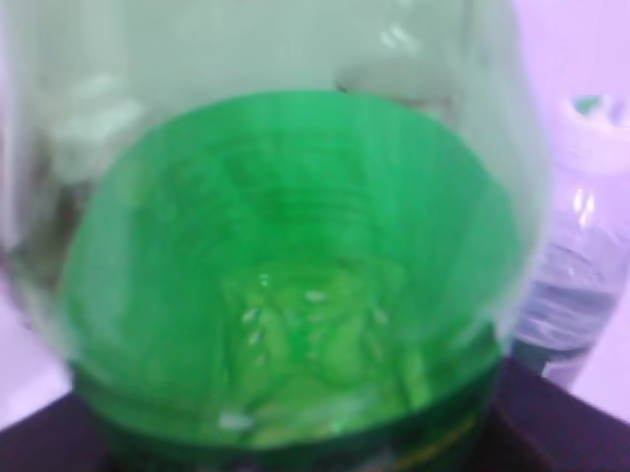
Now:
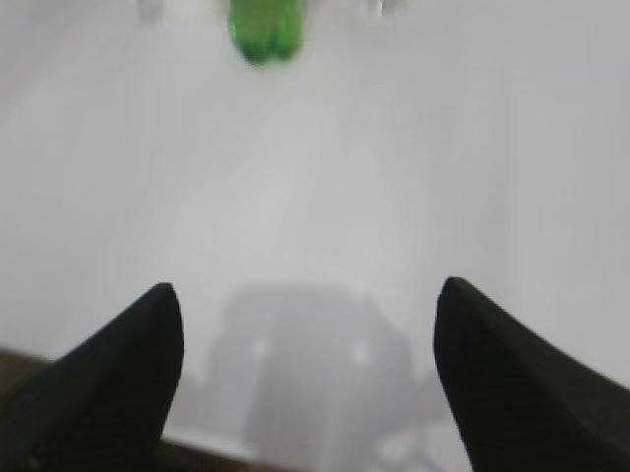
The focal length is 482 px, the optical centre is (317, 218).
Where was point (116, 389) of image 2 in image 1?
on the gripper
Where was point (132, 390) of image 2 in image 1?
on the gripper
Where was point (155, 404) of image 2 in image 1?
on the gripper
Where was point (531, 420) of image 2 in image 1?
on the gripper
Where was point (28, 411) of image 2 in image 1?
on the gripper
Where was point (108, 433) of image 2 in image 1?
on the gripper
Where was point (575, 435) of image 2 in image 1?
on the gripper
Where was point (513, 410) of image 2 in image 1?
on the gripper
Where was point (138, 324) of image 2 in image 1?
on the gripper
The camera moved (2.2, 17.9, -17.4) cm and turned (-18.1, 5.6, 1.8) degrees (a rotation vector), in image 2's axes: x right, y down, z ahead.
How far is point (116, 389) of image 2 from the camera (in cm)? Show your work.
Same point in image 1: it moves with the camera, so can't triangulate
Depth ≈ 8.4 cm
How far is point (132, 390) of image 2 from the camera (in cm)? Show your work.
Same point in image 1: it moves with the camera, so can't triangulate
Depth ≈ 9.1 cm
